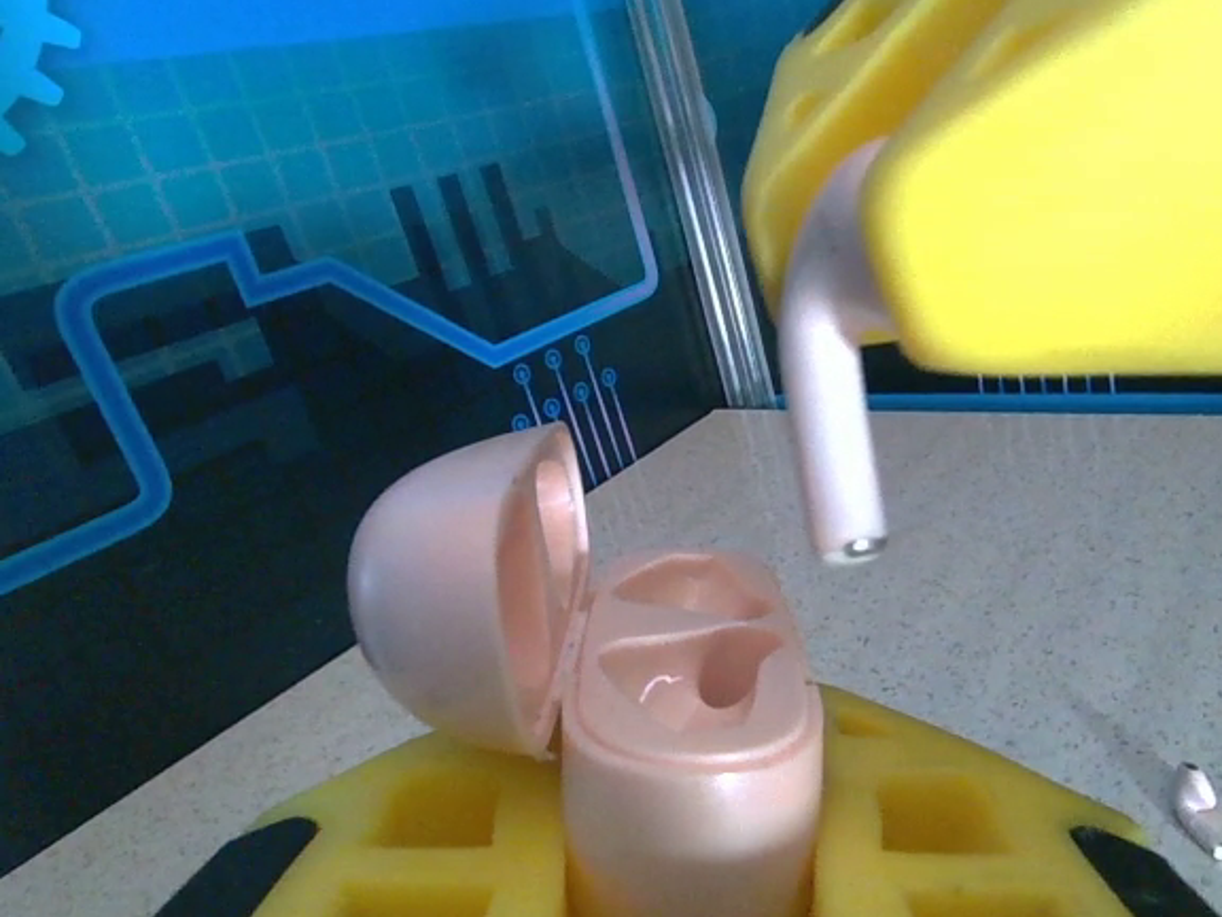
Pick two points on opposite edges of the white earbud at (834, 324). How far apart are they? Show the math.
True span ≈ 2.9 cm
Edge pixels: (834, 172), (834, 563)
Span in pixels = 563 − 172 = 391 px
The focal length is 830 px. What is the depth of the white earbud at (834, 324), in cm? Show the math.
Distance from the camera = focal length × true span ÷ span in pixels = 830 × 2.9 ÷ 391 = 6.2 cm
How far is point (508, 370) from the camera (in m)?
0.697
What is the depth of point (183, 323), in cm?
51.6
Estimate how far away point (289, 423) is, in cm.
56.4
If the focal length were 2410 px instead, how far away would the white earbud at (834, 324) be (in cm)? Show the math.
Distance from the camera = focal length × true span ÷ span in pixels = 2410 × 2.9 ÷ 391 = 17.9 cm
